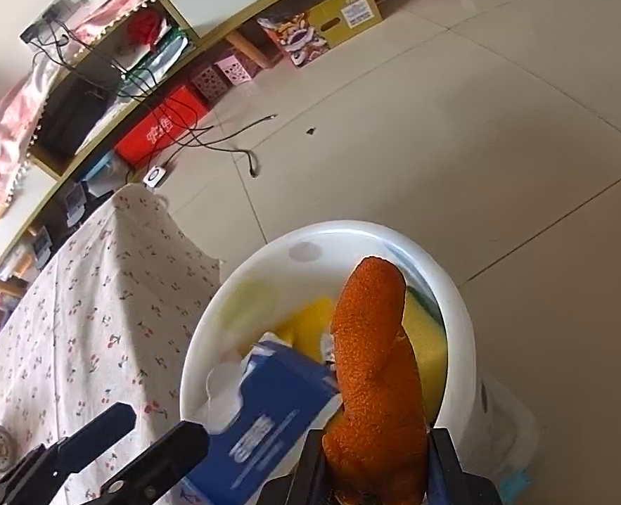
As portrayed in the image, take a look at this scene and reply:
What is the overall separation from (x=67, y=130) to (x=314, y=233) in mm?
1160

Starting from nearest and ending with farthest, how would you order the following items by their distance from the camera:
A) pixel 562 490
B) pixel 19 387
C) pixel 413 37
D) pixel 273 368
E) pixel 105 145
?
1. pixel 273 368
2. pixel 562 490
3. pixel 19 387
4. pixel 413 37
5. pixel 105 145

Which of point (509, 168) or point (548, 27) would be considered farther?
point (548, 27)

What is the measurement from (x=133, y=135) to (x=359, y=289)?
4.149 ft

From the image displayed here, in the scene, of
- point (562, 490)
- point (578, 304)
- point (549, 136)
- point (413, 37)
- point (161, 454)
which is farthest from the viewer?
point (413, 37)

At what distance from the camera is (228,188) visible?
3.076 feet

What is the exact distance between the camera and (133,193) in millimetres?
504

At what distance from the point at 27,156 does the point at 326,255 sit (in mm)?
1141

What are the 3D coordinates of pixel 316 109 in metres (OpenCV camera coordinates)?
(0.004, -0.325, 0.946)

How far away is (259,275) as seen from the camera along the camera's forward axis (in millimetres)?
295

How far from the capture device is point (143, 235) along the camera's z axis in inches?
18.04

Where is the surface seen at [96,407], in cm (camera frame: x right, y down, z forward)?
(-17.3, 11.2, 29.6)

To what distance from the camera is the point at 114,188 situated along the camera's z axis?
1233 millimetres

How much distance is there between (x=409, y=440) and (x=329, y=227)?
0.189 metres

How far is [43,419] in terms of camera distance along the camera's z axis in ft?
1.089

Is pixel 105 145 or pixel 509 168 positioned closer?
pixel 509 168

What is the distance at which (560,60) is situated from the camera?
2.273ft

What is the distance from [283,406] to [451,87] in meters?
0.747

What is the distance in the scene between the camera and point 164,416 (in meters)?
0.268

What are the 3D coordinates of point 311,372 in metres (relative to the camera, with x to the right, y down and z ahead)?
(0.000, 0.065, 0.230)

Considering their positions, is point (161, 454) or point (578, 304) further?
point (578, 304)

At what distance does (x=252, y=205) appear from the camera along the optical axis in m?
0.861

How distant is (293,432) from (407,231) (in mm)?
472
